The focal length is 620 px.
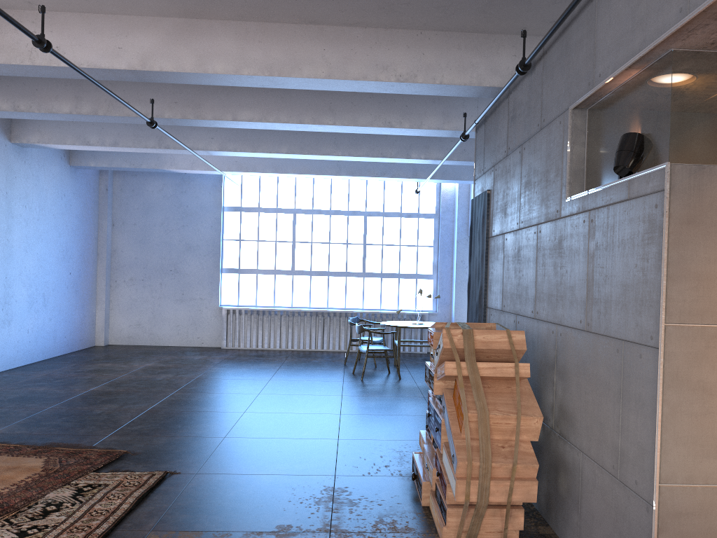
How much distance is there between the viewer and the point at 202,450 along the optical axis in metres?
5.56

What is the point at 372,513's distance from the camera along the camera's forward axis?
4217 millimetres

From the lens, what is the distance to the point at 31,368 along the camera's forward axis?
9755 millimetres

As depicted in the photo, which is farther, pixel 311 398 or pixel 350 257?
pixel 350 257

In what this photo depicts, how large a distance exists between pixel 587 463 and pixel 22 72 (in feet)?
19.9

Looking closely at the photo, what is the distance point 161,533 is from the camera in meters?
3.79

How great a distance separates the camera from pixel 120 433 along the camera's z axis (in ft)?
19.8

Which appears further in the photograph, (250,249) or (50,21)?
(250,249)

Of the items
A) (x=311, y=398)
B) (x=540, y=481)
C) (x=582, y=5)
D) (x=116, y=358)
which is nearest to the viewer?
(x=582, y=5)

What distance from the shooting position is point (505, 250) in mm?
5519

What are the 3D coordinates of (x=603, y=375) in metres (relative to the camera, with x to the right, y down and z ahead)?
(1.16, 0.49, 3.29)

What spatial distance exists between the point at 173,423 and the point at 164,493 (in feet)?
7.02

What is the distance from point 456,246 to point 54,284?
302 inches

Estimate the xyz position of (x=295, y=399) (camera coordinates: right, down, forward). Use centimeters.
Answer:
(-114, 150, 793)

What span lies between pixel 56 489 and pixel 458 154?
731cm

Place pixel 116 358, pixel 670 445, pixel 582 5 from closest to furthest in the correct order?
pixel 670 445, pixel 582 5, pixel 116 358

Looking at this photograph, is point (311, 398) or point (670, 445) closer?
point (670, 445)

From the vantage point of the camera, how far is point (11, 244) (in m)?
9.54

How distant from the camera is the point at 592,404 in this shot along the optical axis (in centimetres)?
344

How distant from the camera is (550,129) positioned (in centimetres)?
433

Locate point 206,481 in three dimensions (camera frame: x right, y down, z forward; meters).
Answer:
(-1.36, 1.52, 4.75)

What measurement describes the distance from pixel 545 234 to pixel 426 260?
9.11m

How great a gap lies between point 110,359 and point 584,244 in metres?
9.63
